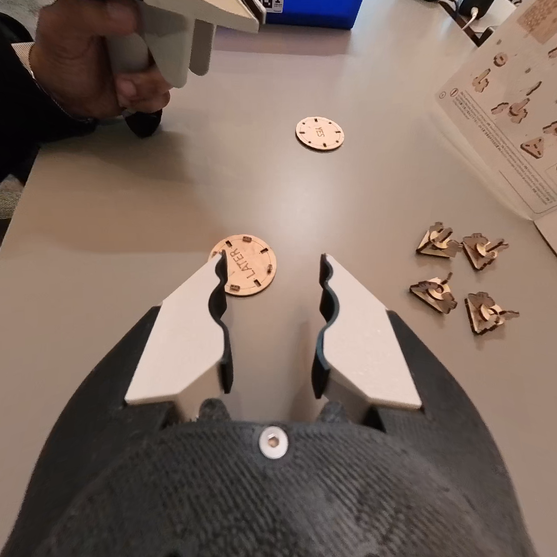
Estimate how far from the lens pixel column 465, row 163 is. Approximately 26.8cm.
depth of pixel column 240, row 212 It's 20.9cm away.
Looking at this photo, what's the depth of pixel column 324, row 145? Pixel column 324, row 145 sits about 25.3cm away.
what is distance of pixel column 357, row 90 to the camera It's 30.7cm away.
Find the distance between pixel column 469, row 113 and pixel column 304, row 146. Best guess: 18.4cm.
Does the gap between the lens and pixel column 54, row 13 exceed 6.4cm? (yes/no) Yes.
